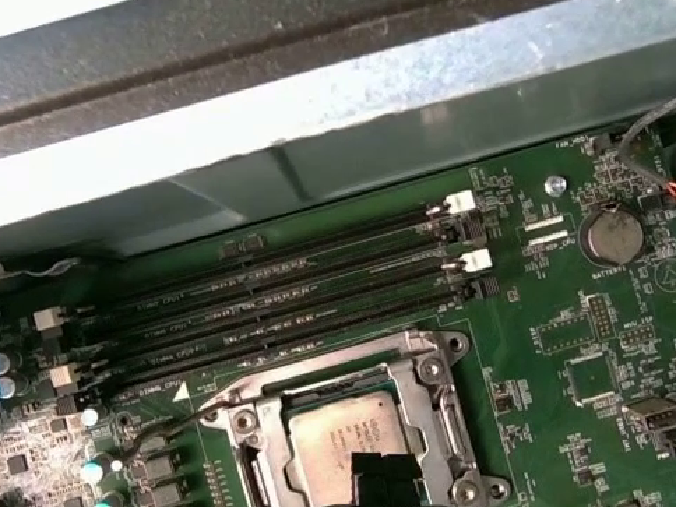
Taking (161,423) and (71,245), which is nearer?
(71,245)

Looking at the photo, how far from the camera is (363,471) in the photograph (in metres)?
0.136

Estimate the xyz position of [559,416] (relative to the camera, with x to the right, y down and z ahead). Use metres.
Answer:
(0.082, 0.061, 0.204)

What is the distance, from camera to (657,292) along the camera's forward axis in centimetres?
20.4

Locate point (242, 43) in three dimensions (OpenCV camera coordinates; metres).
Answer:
(-0.010, -0.021, 0.056)

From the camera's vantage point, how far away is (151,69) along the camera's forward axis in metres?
0.056

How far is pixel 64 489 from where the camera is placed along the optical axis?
20.6 cm

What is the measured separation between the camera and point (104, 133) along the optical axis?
0.057m

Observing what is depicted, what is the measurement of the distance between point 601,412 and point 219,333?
0.473 feet

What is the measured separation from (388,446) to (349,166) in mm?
104

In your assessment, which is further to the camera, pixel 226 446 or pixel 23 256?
pixel 226 446

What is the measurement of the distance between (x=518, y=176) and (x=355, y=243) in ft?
0.217

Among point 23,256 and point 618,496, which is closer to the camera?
point 23,256

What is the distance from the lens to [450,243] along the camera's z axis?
0.199m

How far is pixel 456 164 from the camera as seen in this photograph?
0.667 ft

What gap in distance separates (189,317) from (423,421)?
0.093 metres

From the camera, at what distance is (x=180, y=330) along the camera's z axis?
205 millimetres

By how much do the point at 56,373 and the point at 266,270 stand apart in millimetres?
79

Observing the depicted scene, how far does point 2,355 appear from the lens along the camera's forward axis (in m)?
0.198

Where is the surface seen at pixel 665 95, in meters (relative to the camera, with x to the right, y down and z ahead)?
(0.111, -0.053, 0.183)

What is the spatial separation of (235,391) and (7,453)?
0.089m
